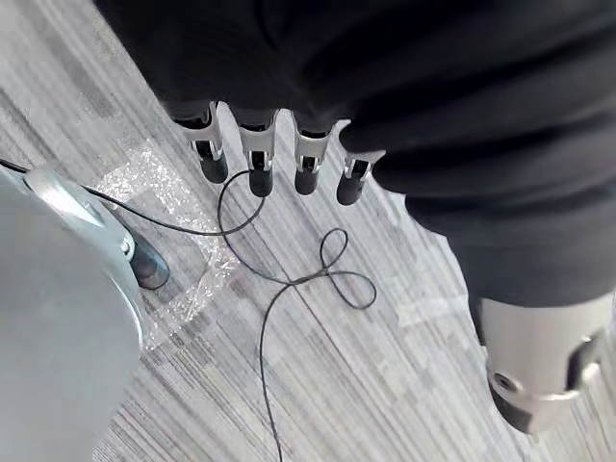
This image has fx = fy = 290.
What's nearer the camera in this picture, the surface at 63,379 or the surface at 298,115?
surface at 298,115
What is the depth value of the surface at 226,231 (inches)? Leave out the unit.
23.0
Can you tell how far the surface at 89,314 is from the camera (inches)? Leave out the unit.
8.0
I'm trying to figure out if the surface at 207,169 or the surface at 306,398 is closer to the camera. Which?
surface at 207,169
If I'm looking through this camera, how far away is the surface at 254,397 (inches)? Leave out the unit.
23.9
